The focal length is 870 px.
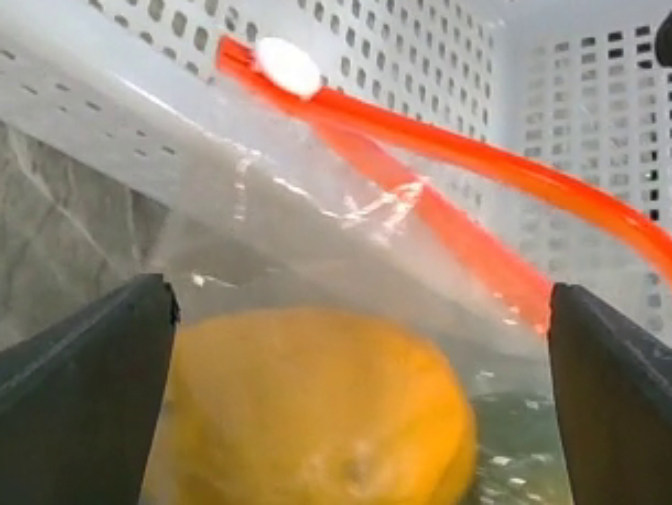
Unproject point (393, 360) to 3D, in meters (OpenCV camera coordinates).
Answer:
(0.013, 0.024, 0.196)

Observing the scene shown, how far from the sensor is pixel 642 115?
396 millimetres

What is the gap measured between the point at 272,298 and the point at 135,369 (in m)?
0.066

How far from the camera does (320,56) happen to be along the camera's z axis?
34.5 centimetres

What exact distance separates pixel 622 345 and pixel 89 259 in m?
0.186

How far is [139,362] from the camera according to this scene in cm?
13.4

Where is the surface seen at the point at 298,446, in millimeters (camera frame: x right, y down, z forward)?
(-7, 40, 182)

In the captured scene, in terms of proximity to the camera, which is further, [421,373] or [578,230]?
[578,230]

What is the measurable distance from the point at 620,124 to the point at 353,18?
5.53 inches

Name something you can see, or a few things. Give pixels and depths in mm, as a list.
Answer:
- smooth orange (322, 435): 183 mm

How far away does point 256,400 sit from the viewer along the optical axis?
185 millimetres

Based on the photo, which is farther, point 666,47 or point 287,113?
point 666,47

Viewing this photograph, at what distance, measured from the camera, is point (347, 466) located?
0.183 metres

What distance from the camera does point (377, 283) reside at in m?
0.197

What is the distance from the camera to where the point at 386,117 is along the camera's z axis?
188 millimetres

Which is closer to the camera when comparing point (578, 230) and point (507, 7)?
point (578, 230)

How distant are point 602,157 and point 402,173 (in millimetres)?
233

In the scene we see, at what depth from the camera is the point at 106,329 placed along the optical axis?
119 millimetres
